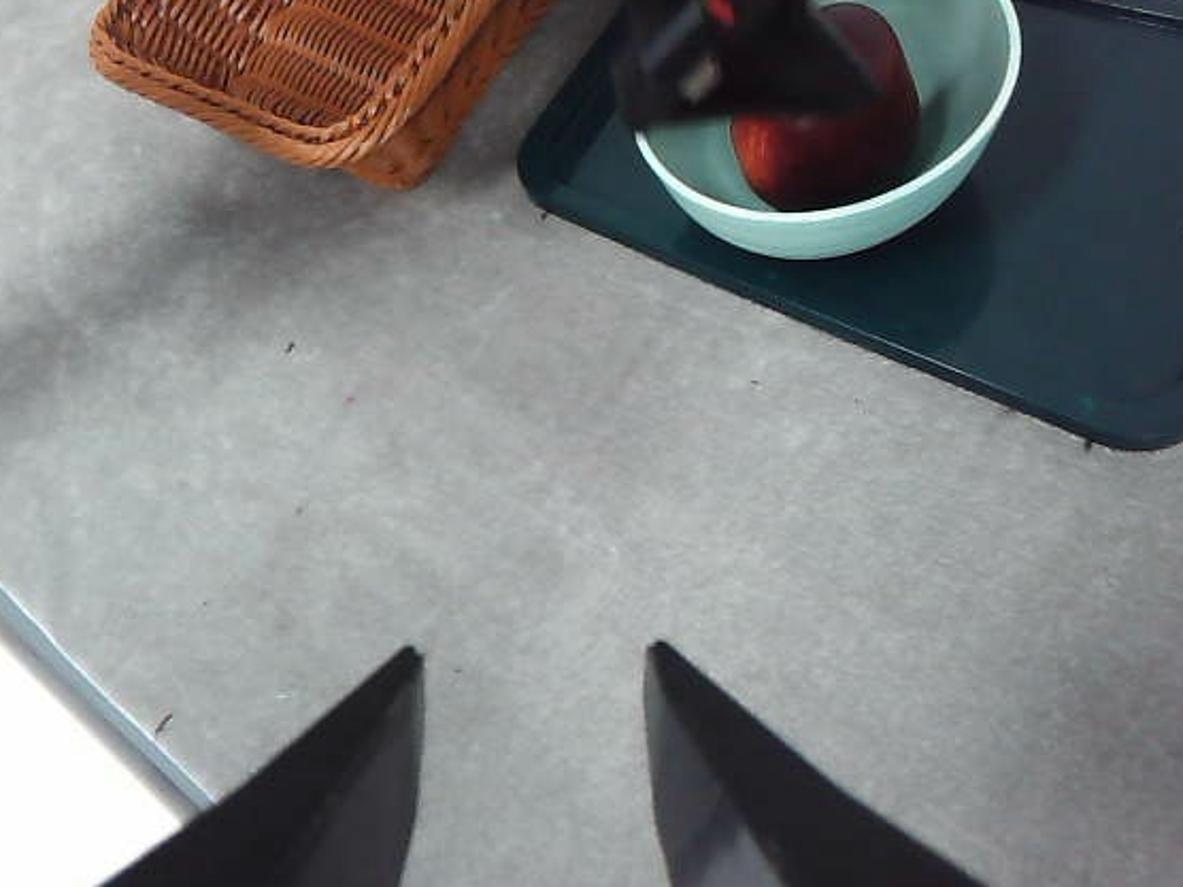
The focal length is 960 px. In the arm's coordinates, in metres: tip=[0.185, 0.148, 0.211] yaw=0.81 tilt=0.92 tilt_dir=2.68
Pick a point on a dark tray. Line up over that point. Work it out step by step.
Dark tray: pixel (1039, 294)
Where the gripper would land: (759, 836)
Error right in the picture ~ 0.107 m
Error up in the picture ~ 0.160 m
Picture right, in the arm's axes = (cos(yaw), sin(yaw)) = (cos(0.81), sin(0.81)) = (0.689, 0.724)
Picture up, in the arm's axes = (-sin(yaw), cos(yaw)) = (-0.724, 0.689)
Move = error right * picture right + error up * picture up = 0.107 * (0.689, 0.724) + 0.160 * (-0.724, 0.689) = (-0.042, 0.188) m
New position = tip + move = (0.185, 0.148) + (-0.042, 0.188) = (0.143, 0.336) m
Length of the move = sqrt((-0.042)**2 + 0.188**2) = 0.193 m
Lined up to begin with (within 0.02 m)? 0.193 >= 0.02, so no
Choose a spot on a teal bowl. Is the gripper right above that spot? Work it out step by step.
Teal bowl: pixel (945, 3)
Where the gripper would land: (759, 836)
Error right in the picture ~ 0.096 m
Error up in the picture ~ 0.250 m
Picture right, in the arm's axes = (cos(yaw), sin(yaw)) = (cos(0.81), sin(0.81)) = (0.689, 0.724)
Picture up, in the arm's axes = (-sin(yaw), cos(yaw)) = (-0.724, 0.689)
Move = error right * picture right + error up * picture up = 0.096 * (0.689, 0.724) + 0.250 * (-0.724, 0.689) = (-0.115, 0.242) m
New position = tip + move = (0.185, 0.148) + (-0.115, 0.242) = (0.070, 0.390) m
Length of the move = sqrt((-0.115)**2 + 0.242**2) = 0.268 m
Lined up (within 0.02 m)? 0.268 >= 0.02, so no
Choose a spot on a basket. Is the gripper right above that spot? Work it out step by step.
Basket: pixel (307, 64)
Where the gripper would land: (759, 836)
Error right in the picture ~ -0.175 m
Error up in the picture ~ 0.352 m
Picture right, in the arm's axes = (cos(yaw), sin(yaw)) = (cos(0.81), sin(0.81)) = (0.689, 0.724)
Picture up, in the arm's axes = (-sin(yaw), cos(yaw)) = (-0.724, 0.689)
Move = error right * picture right + error up * picture up = -0.175 * (0.689, 0.724) + 0.352 * (-0.724, 0.689) = (-0.375, 0.116) m
New position = tip + move = (0.185, 0.148) + (-0.375, 0.116) = (-0.190, 0.264) m
Length of the move = sqrt((-0.375)**2 + 0.116**2) = 0.393 m
Lined up (within 0.02 m)? 0.393 >= 0.02, so no
